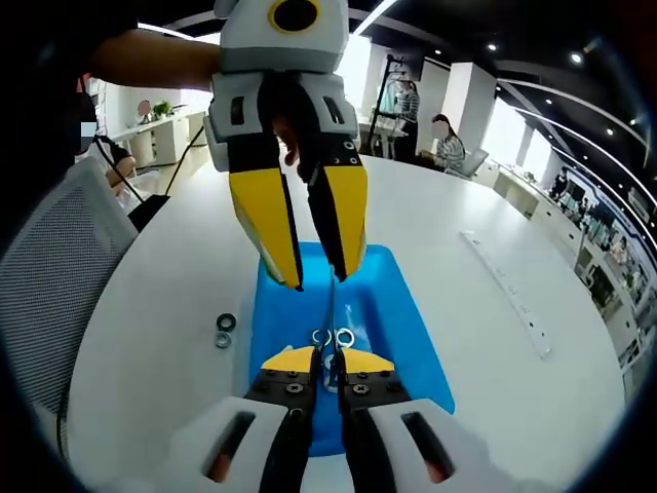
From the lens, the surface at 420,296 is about 23.7 centimetres away.
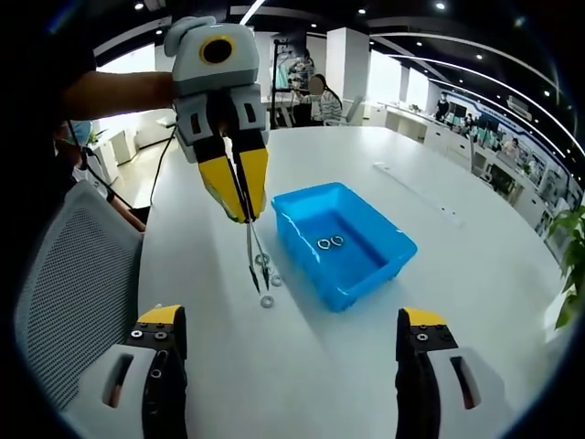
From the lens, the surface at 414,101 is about 391.1 centimetres away.
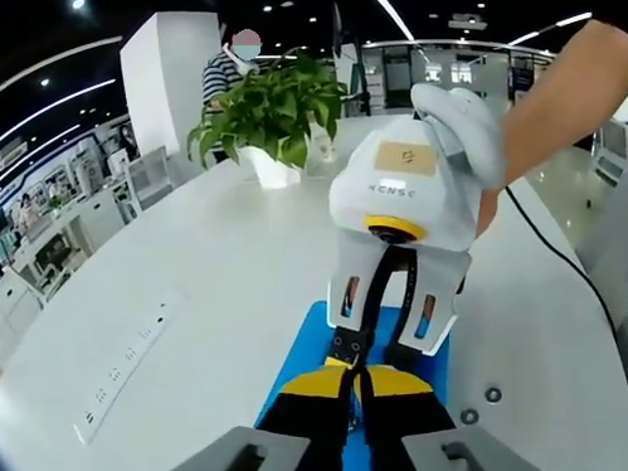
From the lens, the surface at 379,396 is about 7.5 centimetres away.
